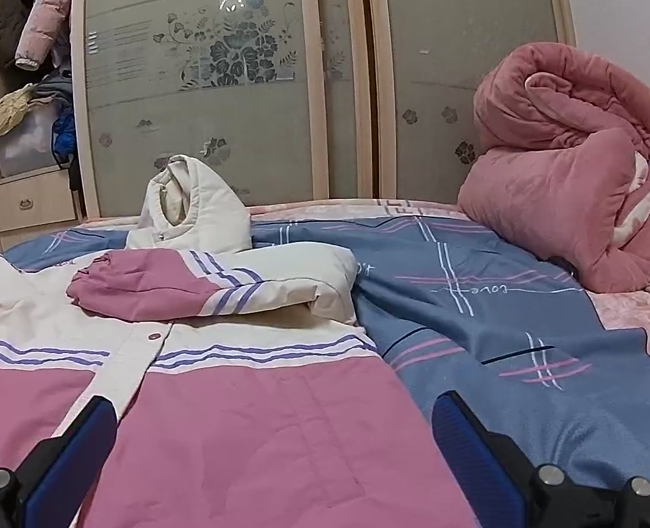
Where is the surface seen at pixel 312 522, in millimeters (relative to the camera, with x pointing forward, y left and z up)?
(175, 3, -143)

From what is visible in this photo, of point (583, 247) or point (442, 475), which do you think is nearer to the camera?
point (442, 475)

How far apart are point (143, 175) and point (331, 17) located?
31.43 inches

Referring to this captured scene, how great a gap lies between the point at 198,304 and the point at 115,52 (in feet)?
3.448

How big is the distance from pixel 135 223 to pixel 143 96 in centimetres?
41.6

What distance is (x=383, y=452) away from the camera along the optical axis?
22.8 centimetres

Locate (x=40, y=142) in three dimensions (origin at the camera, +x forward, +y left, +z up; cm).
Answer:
(105.2, 103.0, 47.9)

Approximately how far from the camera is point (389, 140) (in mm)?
1167

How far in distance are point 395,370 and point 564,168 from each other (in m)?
0.594

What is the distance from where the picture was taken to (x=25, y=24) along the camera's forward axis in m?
0.900

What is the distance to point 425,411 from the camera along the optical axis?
0.290m

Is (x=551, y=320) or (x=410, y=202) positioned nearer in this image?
(x=551, y=320)

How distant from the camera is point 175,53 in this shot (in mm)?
986

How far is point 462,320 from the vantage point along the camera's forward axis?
0.402m

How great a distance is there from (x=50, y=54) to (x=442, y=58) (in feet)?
4.711

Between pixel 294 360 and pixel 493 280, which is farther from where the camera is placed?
pixel 493 280

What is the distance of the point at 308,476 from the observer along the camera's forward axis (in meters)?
0.208

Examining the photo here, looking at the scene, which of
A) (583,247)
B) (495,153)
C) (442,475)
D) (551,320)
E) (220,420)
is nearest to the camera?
(442,475)

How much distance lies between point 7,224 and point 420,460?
5.322ft

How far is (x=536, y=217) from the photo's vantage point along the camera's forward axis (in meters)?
0.671

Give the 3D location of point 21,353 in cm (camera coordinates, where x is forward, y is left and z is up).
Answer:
(32.7, 35.1, -10.1)

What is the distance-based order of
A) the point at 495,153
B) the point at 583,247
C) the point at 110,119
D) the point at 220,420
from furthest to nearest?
the point at 110,119 > the point at 495,153 > the point at 583,247 > the point at 220,420

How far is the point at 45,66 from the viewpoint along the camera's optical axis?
1042 millimetres
